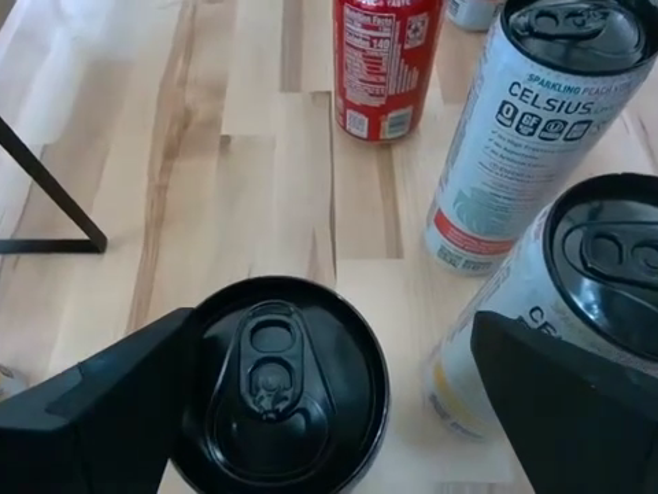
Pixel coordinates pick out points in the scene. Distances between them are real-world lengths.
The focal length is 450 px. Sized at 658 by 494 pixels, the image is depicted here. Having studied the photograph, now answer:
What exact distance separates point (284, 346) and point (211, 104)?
301 mm

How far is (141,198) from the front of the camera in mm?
316

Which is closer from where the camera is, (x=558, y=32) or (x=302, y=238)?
(x=558, y=32)

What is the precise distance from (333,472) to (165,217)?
25.1 cm

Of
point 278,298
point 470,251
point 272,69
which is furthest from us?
point 272,69

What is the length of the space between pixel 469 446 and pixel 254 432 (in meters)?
0.18

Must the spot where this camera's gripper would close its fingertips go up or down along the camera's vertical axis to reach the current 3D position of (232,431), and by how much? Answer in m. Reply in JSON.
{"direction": "down", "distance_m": 0.021}

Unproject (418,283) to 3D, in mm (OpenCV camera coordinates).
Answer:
(56, 23, 283)

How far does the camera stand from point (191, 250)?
295 millimetres

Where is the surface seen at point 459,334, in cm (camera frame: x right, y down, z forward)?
(5.2, 3.5, 18.3)

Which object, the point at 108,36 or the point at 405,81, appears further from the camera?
the point at 108,36

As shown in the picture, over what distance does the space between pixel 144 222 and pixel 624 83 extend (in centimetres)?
27.6

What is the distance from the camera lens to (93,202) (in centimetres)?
31.4

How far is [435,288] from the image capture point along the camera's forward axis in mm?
282

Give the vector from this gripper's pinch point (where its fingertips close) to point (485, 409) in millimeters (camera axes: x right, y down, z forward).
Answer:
(63, 47, 78)

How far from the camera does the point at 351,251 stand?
0.29 metres

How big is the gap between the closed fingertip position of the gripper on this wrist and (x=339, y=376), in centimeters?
1.1

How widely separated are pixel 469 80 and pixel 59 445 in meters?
0.39

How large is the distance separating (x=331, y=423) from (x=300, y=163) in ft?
0.82

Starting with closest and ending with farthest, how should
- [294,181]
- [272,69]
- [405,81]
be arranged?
[405,81] < [294,181] < [272,69]

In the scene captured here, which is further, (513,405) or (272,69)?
(272,69)

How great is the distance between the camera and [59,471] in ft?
0.17

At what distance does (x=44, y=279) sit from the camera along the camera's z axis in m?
0.28

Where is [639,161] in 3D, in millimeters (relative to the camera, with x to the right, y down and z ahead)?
(219, -61, 330)

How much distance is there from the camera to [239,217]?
12.12 inches

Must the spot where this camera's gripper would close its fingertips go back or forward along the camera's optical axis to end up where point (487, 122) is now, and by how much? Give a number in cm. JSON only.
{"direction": "forward", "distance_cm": 7.7}

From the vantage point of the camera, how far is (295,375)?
104 millimetres
